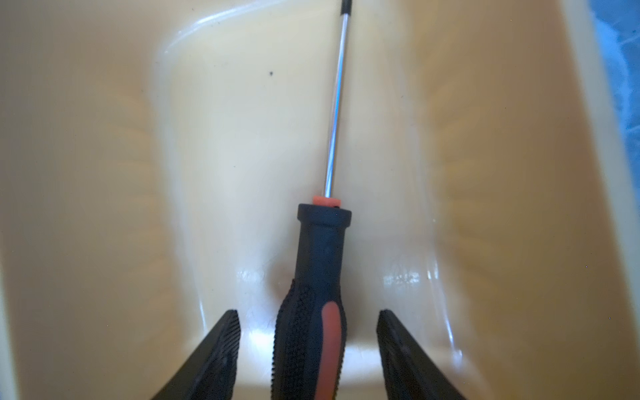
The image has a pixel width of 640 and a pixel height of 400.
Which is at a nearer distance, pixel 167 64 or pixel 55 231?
pixel 55 231

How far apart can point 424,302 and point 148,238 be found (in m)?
0.14

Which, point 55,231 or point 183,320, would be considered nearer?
point 55,231

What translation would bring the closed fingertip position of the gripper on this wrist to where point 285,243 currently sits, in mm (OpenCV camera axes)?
(-14, -26, 23)

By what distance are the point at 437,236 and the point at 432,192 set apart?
2.0 cm

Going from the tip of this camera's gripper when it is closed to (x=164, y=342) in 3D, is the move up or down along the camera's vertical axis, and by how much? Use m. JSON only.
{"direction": "down", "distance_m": 0.019}

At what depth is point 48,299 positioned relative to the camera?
7.4 cm

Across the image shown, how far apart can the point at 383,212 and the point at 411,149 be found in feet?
0.11

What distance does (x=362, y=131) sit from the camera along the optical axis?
0.375ft

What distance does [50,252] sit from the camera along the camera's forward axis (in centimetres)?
7.7

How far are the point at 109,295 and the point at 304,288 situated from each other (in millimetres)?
80

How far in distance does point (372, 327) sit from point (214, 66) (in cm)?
15.3

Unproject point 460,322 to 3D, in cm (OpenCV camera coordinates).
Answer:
(6.8, 5.6, 10.3)

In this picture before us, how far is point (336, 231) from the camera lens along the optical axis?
0.304 feet

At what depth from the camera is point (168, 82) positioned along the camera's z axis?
0.12 meters

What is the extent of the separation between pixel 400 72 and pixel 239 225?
0.11 meters

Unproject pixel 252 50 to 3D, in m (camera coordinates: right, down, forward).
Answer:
(-0.033, -0.072, 0.120)

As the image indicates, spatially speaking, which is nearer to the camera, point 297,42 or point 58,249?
point 58,249

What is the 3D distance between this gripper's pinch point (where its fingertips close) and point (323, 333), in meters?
0.01

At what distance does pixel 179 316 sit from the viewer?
121 mm

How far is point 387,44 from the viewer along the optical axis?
112mm

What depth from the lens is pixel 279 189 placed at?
4.67 inches

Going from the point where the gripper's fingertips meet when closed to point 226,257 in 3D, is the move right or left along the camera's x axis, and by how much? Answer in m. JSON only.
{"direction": "left", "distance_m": 0.046}

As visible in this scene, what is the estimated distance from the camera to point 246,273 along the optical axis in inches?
4.71

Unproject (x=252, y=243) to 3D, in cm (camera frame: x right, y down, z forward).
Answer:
(-3.3, 2.4, 12.0)
